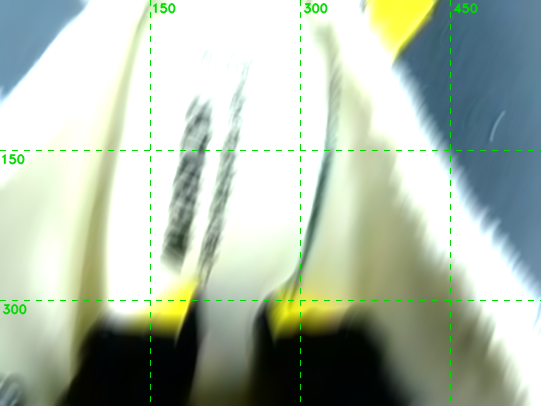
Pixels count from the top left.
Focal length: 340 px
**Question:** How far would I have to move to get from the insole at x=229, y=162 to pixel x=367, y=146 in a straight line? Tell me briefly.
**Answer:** Straight line: 0.039 m.

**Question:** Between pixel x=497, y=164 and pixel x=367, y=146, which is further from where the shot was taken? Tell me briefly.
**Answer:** Pixel x=497, y=164 is further.

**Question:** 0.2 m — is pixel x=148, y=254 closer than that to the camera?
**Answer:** yes

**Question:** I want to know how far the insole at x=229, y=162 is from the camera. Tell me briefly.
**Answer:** Depth: 0.096 m.

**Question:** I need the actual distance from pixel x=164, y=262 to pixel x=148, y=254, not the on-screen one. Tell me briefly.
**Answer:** 0.005 m or so.

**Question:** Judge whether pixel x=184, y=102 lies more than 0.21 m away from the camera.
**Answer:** no

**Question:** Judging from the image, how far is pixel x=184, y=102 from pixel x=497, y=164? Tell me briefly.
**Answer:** That's roughly 0.119 m.

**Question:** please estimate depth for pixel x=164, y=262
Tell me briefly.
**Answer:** Roughly 0.099 m from the viewpoint.

